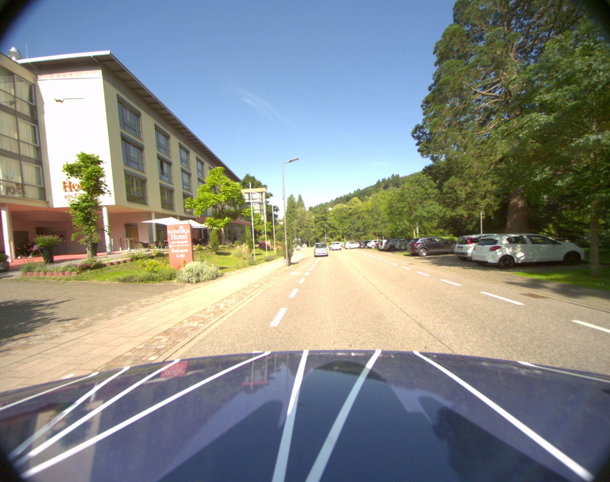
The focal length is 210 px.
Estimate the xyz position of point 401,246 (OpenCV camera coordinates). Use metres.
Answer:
(11.37, 0.39, 25.70)

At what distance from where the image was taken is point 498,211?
87.6 feet

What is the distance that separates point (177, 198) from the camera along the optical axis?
2411cm

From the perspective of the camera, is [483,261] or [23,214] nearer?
[483,261]

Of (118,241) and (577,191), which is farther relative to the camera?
(118,241)

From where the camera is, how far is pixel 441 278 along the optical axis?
8.87m

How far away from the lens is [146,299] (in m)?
6.83

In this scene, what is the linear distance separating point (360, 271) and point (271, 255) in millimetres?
15336

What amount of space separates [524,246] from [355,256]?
14.2m

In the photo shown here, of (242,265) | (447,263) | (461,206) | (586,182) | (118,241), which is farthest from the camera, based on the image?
(461,206)

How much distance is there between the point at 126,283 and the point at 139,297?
1907 millimetres

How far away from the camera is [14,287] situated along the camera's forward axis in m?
8.08

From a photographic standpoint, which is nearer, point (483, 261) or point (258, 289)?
point (258, 289)

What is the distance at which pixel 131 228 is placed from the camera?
66.4 ft

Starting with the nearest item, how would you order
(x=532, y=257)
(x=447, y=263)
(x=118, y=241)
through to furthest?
(x=532, y=257)
(x=447, y=263)
(x=118, y=241)

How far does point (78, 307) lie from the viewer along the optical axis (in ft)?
19.8

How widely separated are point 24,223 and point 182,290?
2117 cm

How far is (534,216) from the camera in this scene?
27.6 metres

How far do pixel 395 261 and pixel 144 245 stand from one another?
749 inches

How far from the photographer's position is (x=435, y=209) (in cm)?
1838

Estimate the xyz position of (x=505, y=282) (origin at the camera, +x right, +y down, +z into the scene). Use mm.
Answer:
(6950, 1350, 7477)

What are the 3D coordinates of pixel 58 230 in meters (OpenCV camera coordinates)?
(-22.94, -1.22, 19.83)

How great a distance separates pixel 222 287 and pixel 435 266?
36.7 feet
